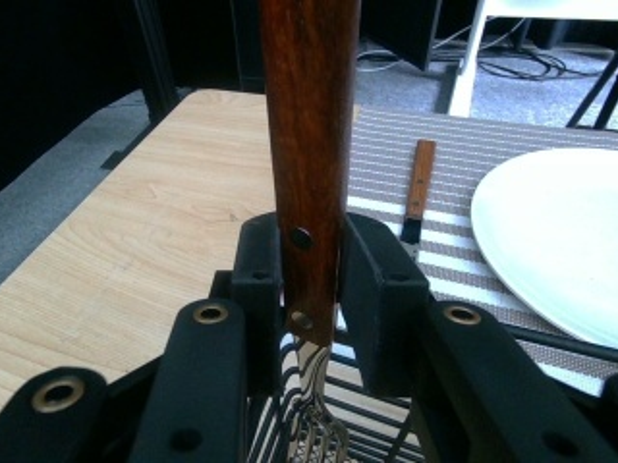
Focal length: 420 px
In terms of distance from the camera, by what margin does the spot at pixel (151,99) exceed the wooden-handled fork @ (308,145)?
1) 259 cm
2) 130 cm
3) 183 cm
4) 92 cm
2
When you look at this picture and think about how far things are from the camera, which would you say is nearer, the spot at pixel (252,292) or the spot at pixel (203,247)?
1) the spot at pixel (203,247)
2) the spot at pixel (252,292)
2
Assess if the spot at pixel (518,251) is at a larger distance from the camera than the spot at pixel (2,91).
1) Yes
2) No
2
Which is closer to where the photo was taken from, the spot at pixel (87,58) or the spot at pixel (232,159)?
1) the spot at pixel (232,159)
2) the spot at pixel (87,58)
1
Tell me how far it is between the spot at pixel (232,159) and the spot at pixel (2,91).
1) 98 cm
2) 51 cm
1
